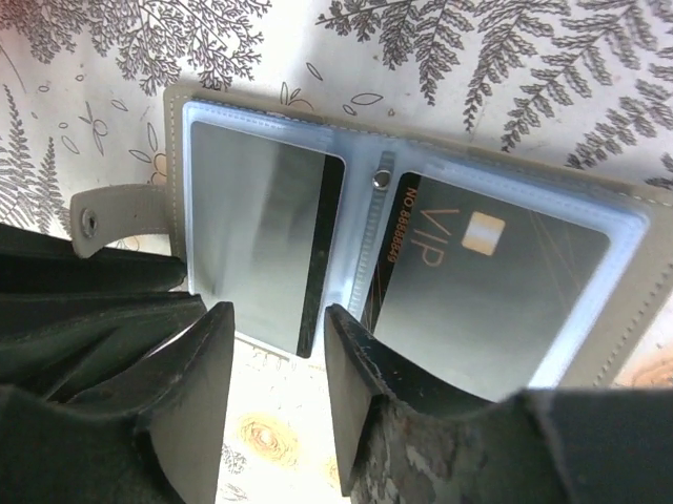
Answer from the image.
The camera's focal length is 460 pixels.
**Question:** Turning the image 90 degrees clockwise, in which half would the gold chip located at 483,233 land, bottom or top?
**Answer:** bottom

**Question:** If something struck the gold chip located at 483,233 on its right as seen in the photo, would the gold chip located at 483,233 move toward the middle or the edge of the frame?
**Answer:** the middle

